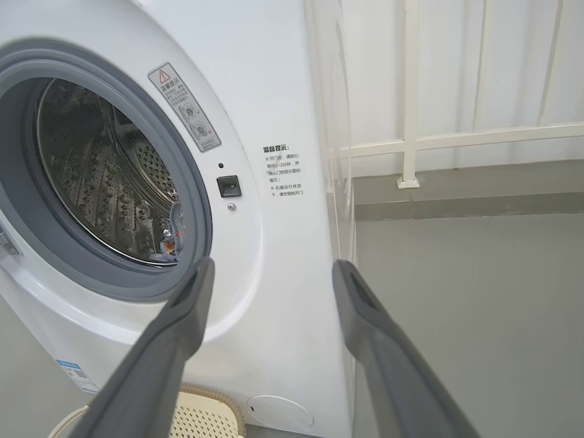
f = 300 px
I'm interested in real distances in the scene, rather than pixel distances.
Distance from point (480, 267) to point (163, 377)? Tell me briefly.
0.873 m
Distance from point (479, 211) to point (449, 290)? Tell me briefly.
0.343 m
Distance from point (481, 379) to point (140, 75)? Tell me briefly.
0.668 m
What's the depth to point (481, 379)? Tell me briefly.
Somewhere near 0.528 m.
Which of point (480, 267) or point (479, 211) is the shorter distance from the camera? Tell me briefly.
Point (480, 267), I think.
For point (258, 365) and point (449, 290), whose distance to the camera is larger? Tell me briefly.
Point (449, 290) lies farther out.
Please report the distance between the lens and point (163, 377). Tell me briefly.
About 0.060 m from the camera.
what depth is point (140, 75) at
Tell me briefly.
That's 0.245 m.
